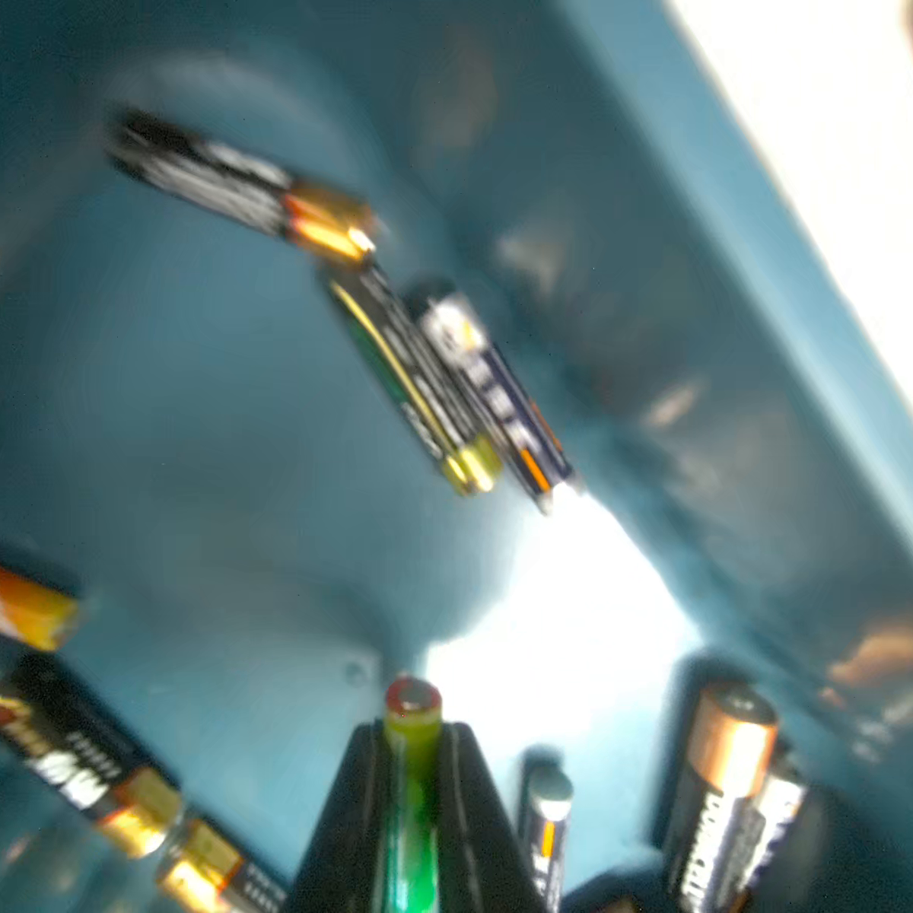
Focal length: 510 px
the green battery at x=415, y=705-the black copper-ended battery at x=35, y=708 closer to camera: The green battery.
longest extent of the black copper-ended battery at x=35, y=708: 5.0 cm.
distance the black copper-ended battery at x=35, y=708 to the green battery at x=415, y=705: 8.8 cm.
